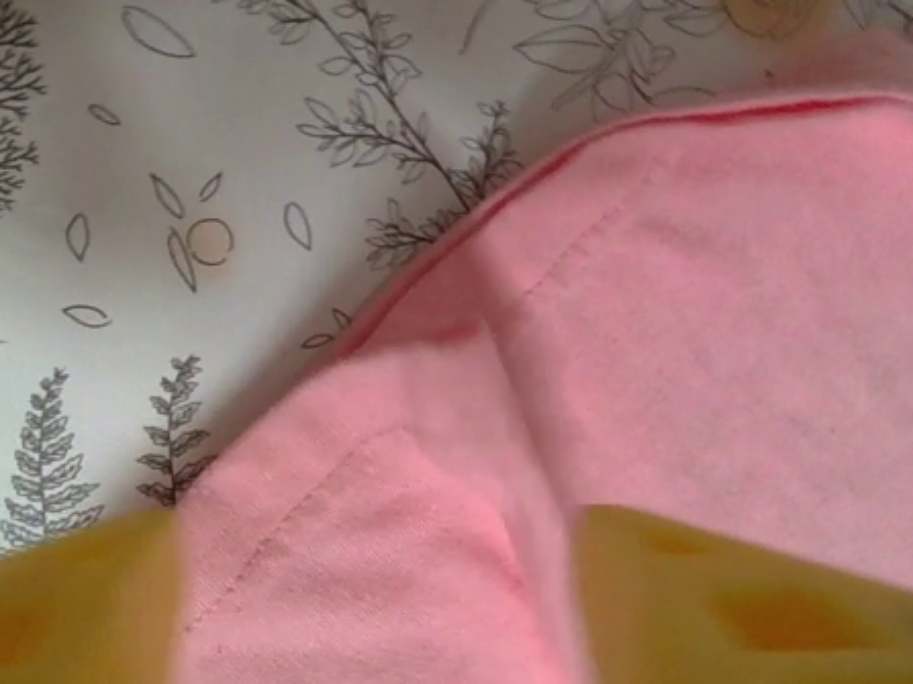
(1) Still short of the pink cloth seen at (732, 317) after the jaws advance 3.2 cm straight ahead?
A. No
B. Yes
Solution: B
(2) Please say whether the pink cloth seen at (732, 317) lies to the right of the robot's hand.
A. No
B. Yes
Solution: B
